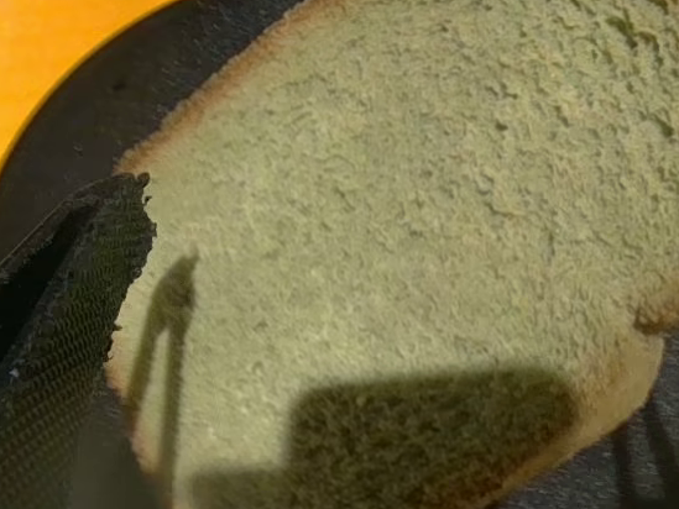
> Check whether the distance from the camera to the point at 664,198 is below 60 millimeters. Reply YES or NO.
NO
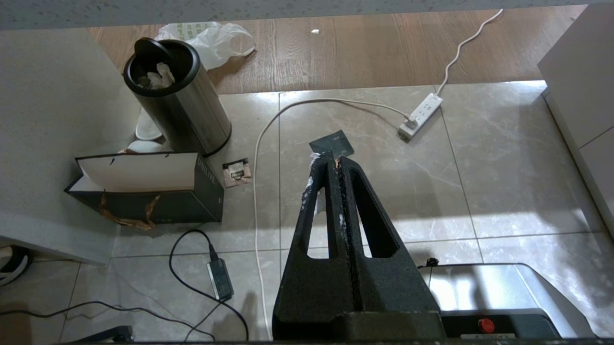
> Check whether the distance from the camera to the point at 441,129 is below 2000 millimeters. Reply YES or NO.
YES
